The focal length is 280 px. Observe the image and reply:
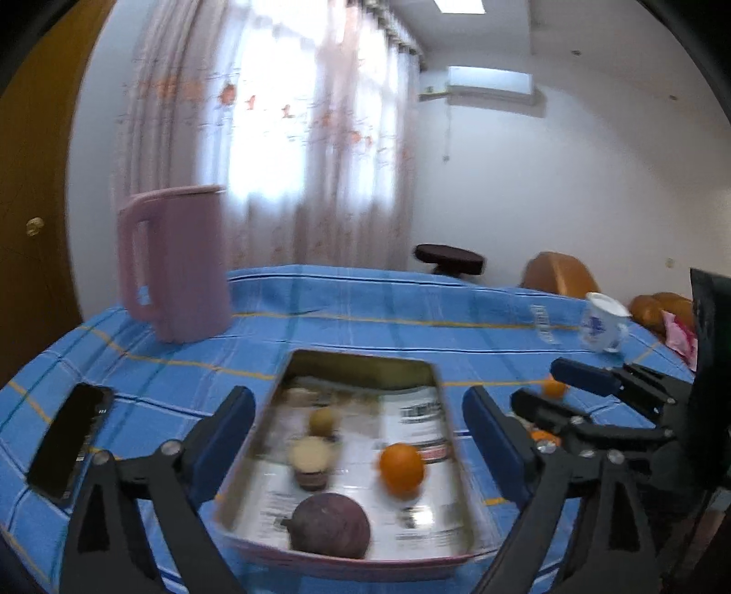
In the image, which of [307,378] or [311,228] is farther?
[311,228]

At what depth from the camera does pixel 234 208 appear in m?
1.009

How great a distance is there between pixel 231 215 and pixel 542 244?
8.009 feet

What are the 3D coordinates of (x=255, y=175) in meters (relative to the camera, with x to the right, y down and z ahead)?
(-0.453, -0.606, 1.068)

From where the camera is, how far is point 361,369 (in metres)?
0.285

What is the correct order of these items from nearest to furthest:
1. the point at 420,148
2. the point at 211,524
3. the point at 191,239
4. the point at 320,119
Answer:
the point at 211,524 → the point at 191,239 → the point at 320,119 → the point at 420,148

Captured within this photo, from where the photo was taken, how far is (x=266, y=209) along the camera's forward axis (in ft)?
3.857

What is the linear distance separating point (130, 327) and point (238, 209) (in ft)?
2.836

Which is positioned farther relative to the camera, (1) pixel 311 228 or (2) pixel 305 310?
(1) pixel 311 228

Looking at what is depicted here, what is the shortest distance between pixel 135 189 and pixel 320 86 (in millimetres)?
1080

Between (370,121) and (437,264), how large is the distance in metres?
1.193

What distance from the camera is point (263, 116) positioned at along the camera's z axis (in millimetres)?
956

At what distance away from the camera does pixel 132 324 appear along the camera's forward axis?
326 millimetres

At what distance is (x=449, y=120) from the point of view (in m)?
2.094

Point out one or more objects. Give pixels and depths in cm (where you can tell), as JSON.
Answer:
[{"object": "tan round fruit", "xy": [323, 421], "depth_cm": 22.2}, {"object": "pink pitcher", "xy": [176, 265], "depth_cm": 30.4}, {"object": "metal tray", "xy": [361, 366], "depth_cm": 28.3}, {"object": "black phone", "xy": [69, 441]}, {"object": "dark purple fruit", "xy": [330, 526], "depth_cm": 11.2}]

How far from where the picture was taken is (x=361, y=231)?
1.932 meters

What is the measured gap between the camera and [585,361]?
0.372 metres

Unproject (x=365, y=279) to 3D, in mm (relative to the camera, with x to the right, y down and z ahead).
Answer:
(14, -57, 483)
